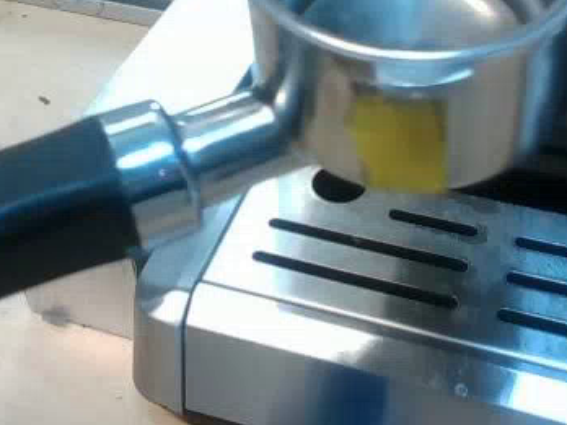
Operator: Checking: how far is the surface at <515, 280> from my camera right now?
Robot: 0.312 m
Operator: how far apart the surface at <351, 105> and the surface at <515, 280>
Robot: 0.172 m
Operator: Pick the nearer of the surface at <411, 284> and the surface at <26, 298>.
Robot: the surface at <411, 284>
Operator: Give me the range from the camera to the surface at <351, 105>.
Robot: 0.157 m
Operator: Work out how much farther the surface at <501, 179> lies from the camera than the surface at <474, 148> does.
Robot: 0.180 m
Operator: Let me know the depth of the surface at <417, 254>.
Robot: 0.318 m
